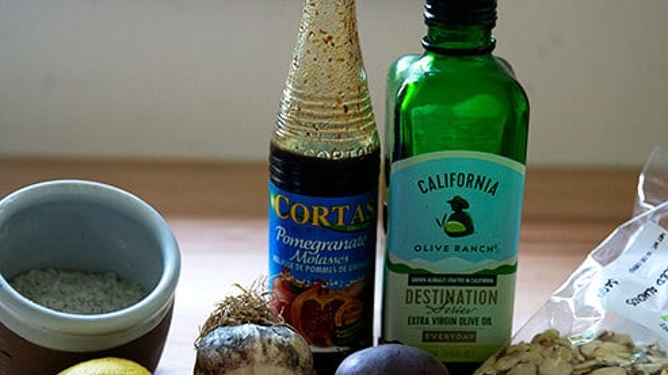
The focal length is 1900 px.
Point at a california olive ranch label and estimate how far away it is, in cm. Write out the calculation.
Position in the image: (453, 252)
Endpoints: (445, 360), (461, 152)
Size in pixels = √((461 − 445)² + (360 − 152)²) = 209 px
True size ≈ 10.6 cm
Depth = focal length × true size ÷ size in pixels = 1900 × 10.6 ÷ 209 = 96.4 cm
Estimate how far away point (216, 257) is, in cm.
113.7
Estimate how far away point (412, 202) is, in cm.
95.3
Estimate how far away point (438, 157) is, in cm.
94.1
